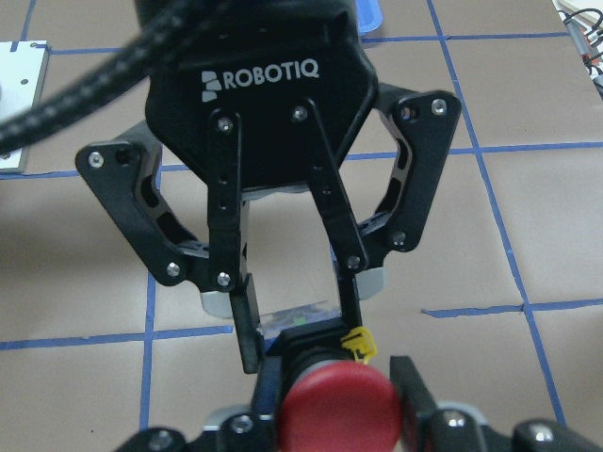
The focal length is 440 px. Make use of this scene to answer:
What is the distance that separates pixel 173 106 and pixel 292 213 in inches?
17.93

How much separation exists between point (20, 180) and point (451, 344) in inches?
24.62

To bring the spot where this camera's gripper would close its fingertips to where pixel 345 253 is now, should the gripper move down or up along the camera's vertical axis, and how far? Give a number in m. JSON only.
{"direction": "up", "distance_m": 0.047}

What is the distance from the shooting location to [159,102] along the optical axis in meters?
0.15

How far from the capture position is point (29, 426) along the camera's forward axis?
48.4cm

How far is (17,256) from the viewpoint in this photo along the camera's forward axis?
0.57 meters

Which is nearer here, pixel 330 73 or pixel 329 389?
pixel 329 389

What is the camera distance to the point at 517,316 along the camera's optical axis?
0.56 metres

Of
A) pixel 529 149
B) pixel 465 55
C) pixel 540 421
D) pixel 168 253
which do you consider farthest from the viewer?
pixel 465 55

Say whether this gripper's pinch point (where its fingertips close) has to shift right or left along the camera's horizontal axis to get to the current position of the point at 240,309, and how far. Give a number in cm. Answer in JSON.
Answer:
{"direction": "left", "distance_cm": 3.8}

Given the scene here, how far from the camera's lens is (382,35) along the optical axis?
2.509 ft

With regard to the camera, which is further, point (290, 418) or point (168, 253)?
point (168, 253)

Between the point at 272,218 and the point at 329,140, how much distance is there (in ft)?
1.47

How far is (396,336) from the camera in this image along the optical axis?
1.772 feet

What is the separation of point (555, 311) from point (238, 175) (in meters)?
0.55

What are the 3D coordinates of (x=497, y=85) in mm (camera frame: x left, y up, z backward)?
(-321, 233, -724)

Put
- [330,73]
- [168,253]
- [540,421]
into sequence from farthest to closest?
[168,253]
[330,73]
[540,421]

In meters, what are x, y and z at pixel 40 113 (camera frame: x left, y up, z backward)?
(0.066, 0.028, -0.109)

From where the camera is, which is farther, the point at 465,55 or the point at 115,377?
the point at 465,55

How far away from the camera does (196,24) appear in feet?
0.37

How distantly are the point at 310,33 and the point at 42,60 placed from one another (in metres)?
0.73

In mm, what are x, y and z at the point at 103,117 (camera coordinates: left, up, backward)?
(306, 167, -670)

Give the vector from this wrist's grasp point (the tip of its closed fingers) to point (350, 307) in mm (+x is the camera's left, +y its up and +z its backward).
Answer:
(-8, 25, -18)

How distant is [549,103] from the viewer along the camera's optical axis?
2.333 ft

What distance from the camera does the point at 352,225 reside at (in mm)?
172

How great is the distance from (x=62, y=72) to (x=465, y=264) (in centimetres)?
68.7

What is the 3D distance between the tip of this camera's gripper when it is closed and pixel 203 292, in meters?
0.07
